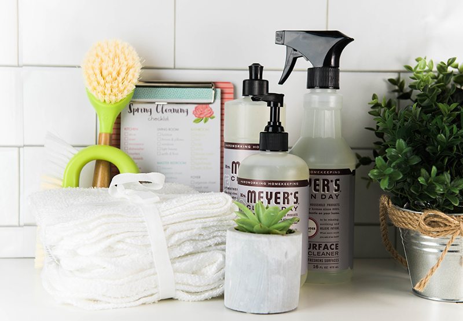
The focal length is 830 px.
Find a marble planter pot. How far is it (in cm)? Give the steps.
Location: (262, 272)
Opposite edges: (260, 313), (264, 234)
Size in pixels = √((264 - 260)² + (313 - 234)²) = 79 px
Physical size ≈ 7.0 cm
Distance = focal length × physical size / size in pixels = 830 × 7.0 / 79 = 73.5 cm
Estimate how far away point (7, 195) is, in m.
0.972
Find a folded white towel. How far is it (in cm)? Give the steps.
Location: (123, 245)
Opposite edges: (45, 247), (224, 244)
Size in pixels = √((224 - 45)² + (247 - 244)²) = 179 px
Physical size ≈ 16.6 cm
Distance = focal length × physical size / size in pixels = 830 × 16.6 / 179 = 77.0 cm
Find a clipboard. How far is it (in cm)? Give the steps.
Location: (176, 130)
Opposite edges: (130, 102), (221, 158)
Size in pixels = √((221 - 130)² + (158 - 102)²) = 107 px
Physical size ≈ 12.5 cm
Distance = focal length × physical size / size in pixels = 830 × 12.5 / 107 = 97.0 cm
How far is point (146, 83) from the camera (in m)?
0.961
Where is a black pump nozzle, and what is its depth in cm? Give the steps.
Location: (314, 54)
Opposite edges: (275, 37), (338, 66)
Size in pixels = √((338 - 275)² + (66 - 37)²) = 69 px
Physical size ≈ 7.2 cm
Distance = focal length × physical size / size in pixels = 830 × 7.2 / 69 = 86.6 cm
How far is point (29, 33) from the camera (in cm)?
95.8
